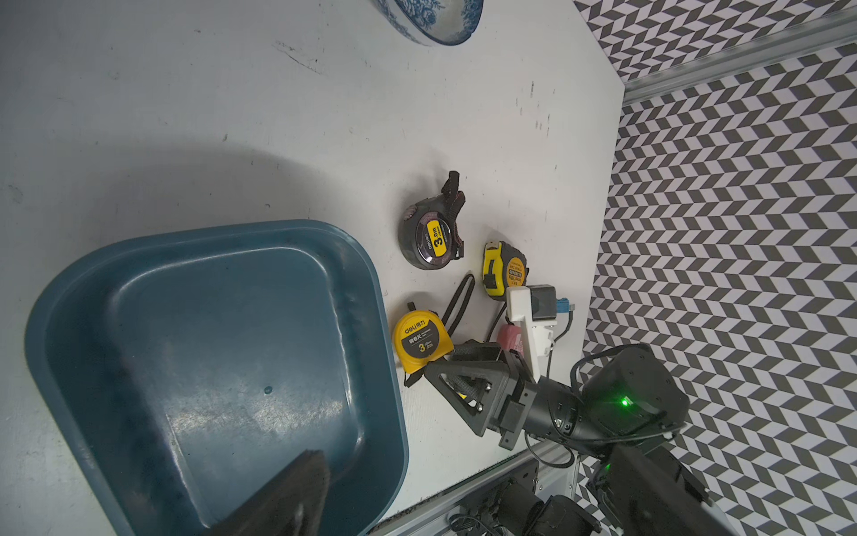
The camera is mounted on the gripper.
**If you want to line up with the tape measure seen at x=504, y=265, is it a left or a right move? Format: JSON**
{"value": "right"}

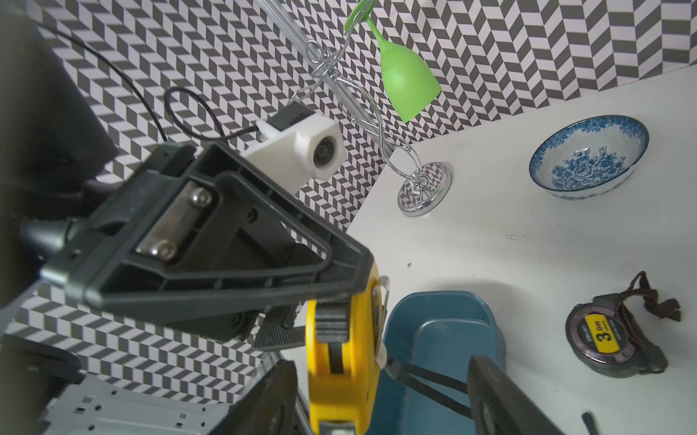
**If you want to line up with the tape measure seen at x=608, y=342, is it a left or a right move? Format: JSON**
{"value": "right"}

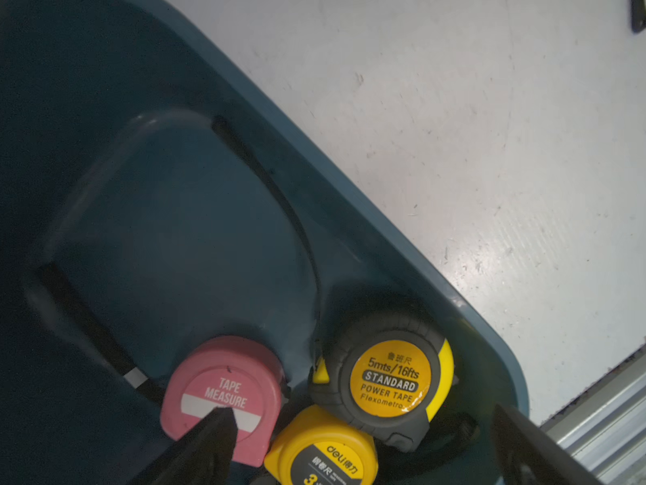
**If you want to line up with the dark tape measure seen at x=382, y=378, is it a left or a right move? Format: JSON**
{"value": "right"}

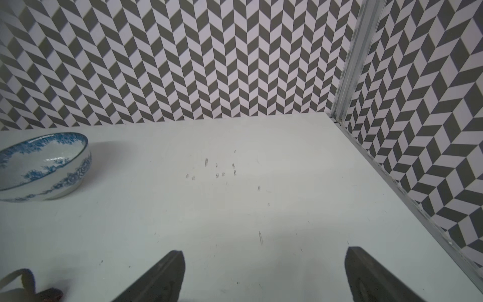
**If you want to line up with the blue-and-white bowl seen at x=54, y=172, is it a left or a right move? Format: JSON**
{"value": "left"}

